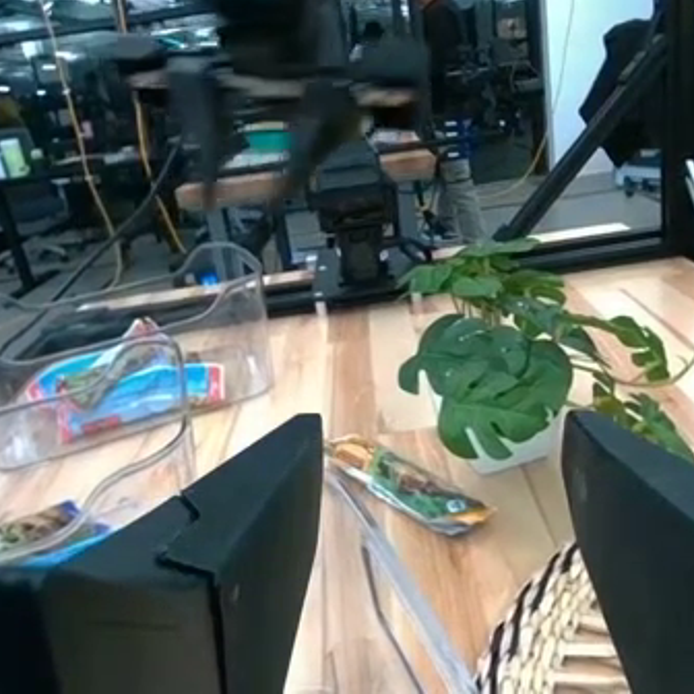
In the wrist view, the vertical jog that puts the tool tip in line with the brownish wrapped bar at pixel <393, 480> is 17.6 centimeters down.
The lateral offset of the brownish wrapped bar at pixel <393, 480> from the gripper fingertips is 0.8 centimeters left.
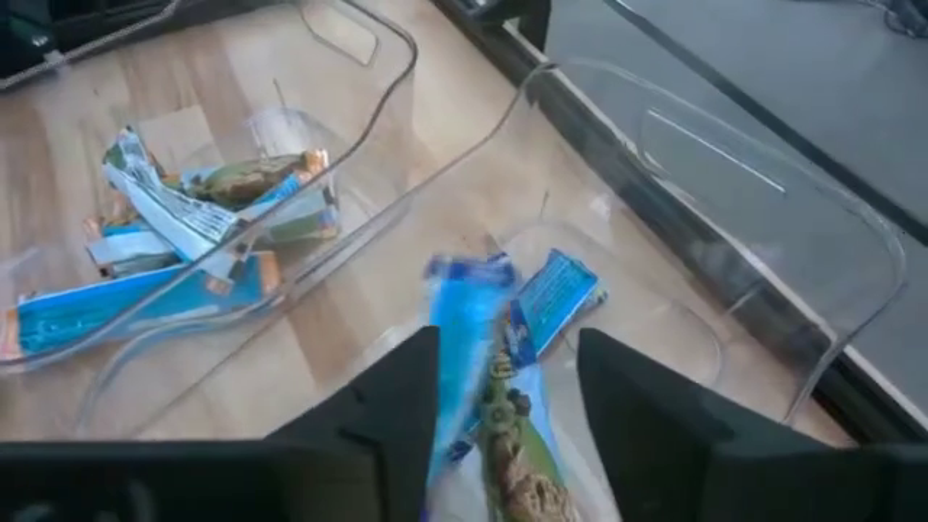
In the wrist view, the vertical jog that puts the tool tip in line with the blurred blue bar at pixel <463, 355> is 6.4 centimeters down.
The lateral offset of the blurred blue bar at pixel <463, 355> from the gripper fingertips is 1.2 centimeters left.
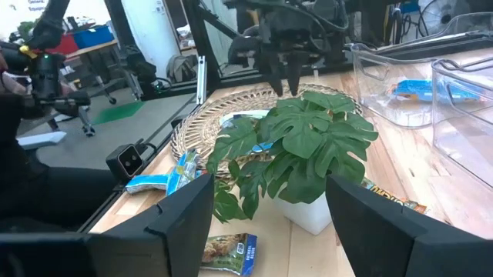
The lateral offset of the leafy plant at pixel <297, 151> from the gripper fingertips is 2.6 centimeters right.
